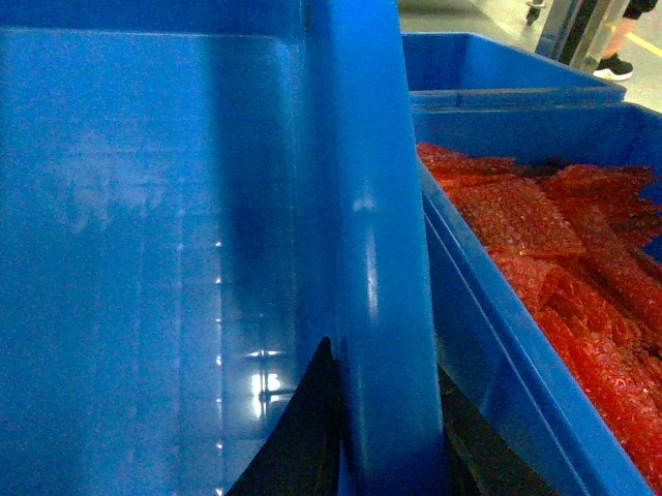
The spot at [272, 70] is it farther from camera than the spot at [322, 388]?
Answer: Yes.
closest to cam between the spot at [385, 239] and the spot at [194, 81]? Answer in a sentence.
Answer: Pretty sure it's the spot at [385, 239].
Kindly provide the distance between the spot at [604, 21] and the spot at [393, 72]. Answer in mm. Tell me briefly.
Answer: Looks like 898 millimeters.
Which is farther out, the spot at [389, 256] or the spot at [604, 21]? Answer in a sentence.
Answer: The spot at [604, 21] is farther.
